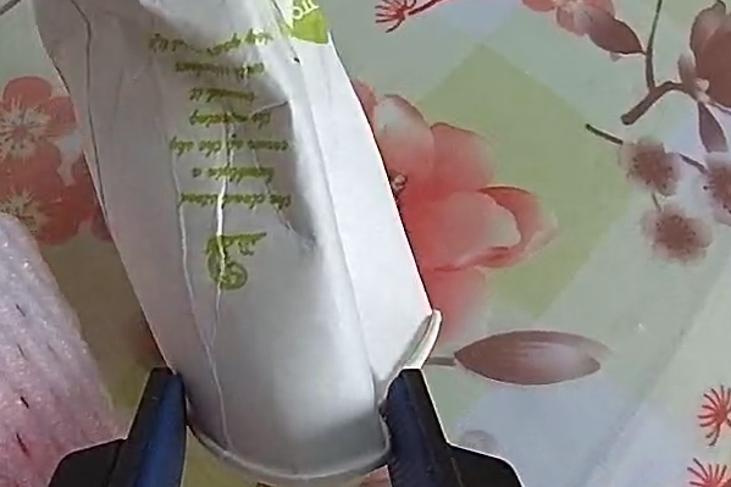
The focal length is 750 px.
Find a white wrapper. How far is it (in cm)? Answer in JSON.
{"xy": [232, 155], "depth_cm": 10.2}
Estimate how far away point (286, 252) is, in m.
0.103
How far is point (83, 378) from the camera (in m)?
0.119
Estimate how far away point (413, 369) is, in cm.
11.4
